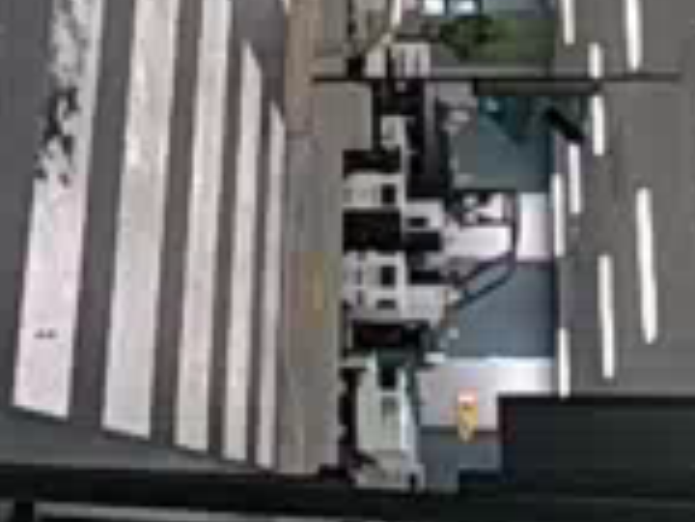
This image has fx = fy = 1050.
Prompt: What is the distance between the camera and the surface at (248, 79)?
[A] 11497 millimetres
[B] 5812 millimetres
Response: B

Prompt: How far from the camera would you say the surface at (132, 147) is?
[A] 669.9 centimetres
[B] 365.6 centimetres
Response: B

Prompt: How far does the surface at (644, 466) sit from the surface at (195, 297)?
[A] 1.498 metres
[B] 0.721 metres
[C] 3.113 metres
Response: C

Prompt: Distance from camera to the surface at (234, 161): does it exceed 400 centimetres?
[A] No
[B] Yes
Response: B

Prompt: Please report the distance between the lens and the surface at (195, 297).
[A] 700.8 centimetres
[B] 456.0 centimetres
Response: B

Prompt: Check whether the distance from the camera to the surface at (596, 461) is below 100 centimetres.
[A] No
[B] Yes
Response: A

